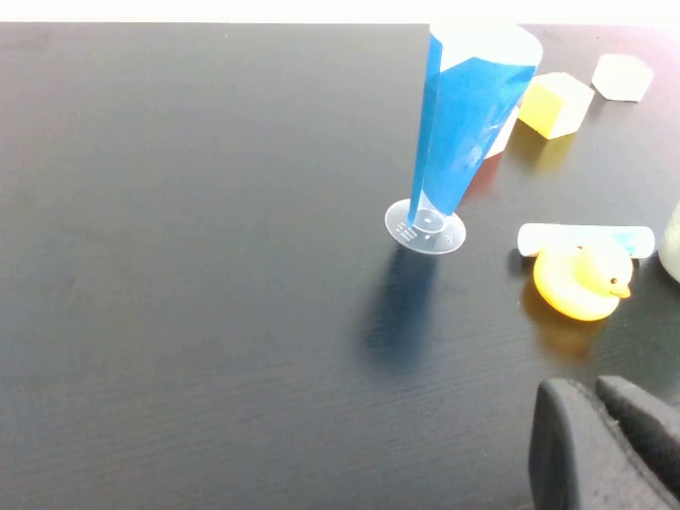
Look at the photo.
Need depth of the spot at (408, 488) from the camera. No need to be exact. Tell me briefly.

The camera sees the spot at (408, 488) at a depth of 11 inches.

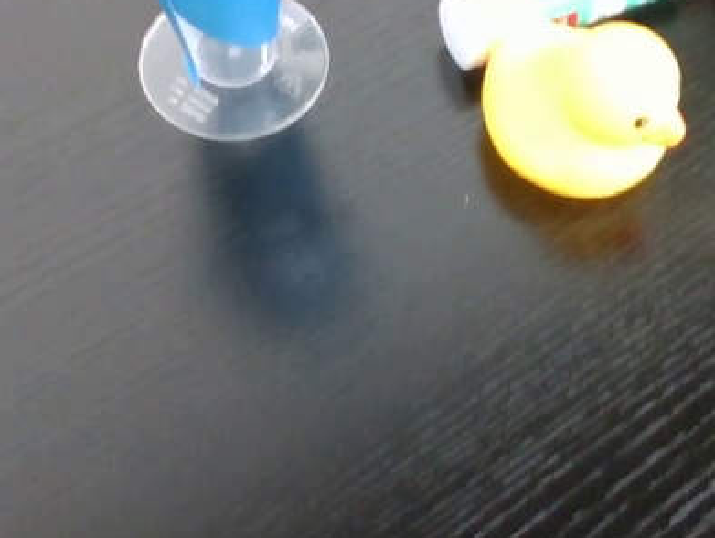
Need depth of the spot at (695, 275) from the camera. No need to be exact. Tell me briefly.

The camera sees the spot at (695, 275) at a depth of 11 inches.

